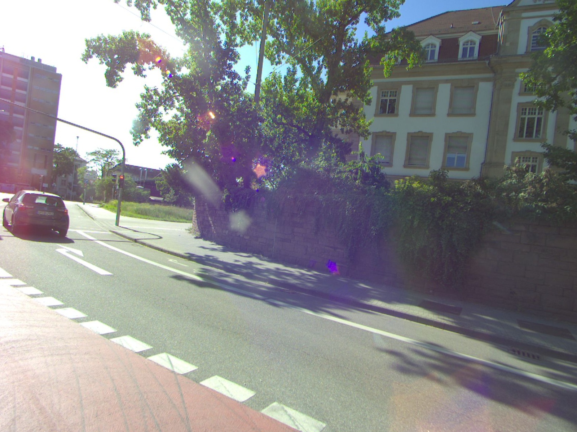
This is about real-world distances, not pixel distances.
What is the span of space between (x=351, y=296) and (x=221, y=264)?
181 inches

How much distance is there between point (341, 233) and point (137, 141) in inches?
470

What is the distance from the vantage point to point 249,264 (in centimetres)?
1189

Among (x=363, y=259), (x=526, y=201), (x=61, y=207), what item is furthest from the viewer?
(x=61, y=207)

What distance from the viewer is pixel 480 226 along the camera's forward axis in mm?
9111

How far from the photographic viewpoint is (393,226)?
1048 cm

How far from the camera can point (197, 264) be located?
11504 mm

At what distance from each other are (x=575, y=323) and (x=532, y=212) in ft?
8.55

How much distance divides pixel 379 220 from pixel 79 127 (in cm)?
1809

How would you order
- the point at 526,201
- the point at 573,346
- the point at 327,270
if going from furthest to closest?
the point at 327,270, the point at 526,201, the point at 573,346

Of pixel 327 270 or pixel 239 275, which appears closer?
pixel 239 275

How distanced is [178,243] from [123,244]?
99.0 inches

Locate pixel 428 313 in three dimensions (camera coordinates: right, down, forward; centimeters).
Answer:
(302, 204, 770)

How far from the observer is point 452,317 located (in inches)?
297

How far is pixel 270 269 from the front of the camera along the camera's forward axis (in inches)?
449

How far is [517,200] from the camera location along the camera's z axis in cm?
924

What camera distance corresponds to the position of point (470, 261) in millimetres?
9088

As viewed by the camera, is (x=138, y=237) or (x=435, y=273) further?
(x=138, y=237)

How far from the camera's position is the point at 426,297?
9.36 m

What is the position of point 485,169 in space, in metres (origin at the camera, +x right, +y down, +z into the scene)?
(15.38, -3.54, 28.26)

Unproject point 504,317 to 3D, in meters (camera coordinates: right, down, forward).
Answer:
(4.88, 2.21, 8.09)

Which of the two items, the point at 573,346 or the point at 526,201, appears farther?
the point at 526,201

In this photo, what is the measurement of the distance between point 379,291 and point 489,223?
3205mm
